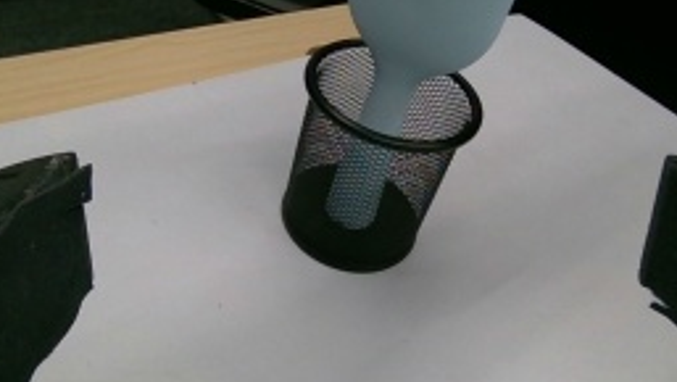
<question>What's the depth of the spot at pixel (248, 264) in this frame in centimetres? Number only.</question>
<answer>30.9</answer>
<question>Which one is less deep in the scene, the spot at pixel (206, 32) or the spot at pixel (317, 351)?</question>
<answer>spot at pixel (317, 351)</answer>
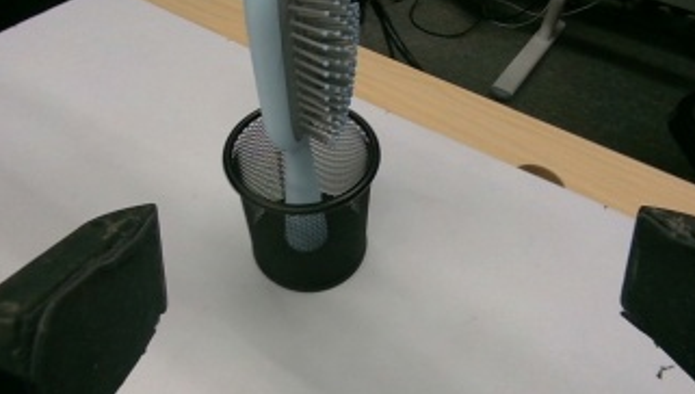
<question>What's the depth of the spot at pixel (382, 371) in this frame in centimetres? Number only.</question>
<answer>29.3</answer>
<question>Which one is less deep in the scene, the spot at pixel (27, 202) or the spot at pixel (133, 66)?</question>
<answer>spot at pixel (27, 202)</answer>
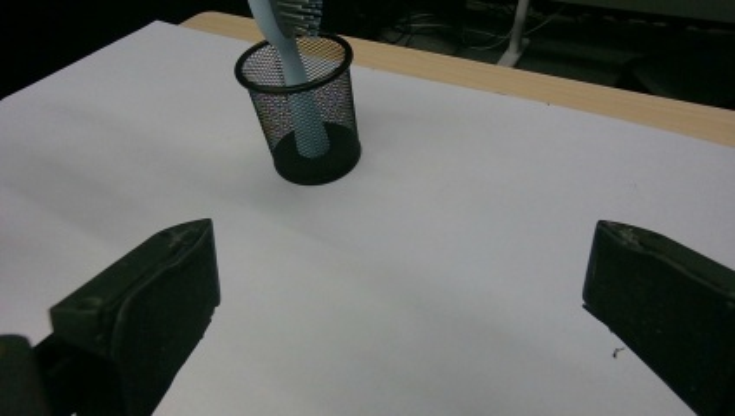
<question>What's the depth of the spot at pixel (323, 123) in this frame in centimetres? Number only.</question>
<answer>29.1</answer>
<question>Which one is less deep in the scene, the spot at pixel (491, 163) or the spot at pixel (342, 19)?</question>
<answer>spot at pixel (491, 163)</answer>
